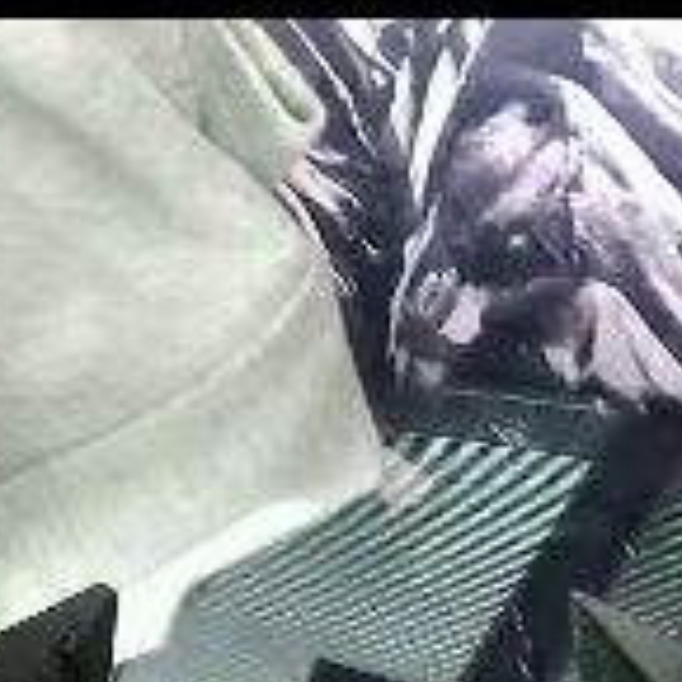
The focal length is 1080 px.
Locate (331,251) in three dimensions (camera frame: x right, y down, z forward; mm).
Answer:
(-2, -18, 222)

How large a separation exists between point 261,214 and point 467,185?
46 mm

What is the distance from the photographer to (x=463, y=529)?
0.248 metres

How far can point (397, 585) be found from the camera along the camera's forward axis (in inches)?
10.75

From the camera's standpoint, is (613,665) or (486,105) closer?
(613,665)

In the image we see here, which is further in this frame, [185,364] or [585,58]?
[185,364]

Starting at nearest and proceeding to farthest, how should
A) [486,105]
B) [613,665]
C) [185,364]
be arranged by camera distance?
[613,665], [486,105], [185,364]

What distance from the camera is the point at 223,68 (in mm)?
211

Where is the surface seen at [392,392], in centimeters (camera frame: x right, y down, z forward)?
(1.1, 1.1, 23.6)

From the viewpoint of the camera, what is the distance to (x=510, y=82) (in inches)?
7.16

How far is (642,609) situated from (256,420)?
0.309ft

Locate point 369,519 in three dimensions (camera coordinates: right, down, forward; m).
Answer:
(0.007, 0.044, 0.264)

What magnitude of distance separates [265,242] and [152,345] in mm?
39

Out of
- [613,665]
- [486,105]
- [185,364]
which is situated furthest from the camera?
[185,364]

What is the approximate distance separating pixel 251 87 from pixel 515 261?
0.195 ft

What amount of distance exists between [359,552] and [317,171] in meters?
0.106

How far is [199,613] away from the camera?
0.337m

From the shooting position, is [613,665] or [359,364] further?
[359,364]

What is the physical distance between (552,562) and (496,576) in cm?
1.8

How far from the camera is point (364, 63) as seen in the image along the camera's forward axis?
194mm

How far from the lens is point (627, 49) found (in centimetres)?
17.0

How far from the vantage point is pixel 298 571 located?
293 mm

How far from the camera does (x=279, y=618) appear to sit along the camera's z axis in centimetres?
31.3
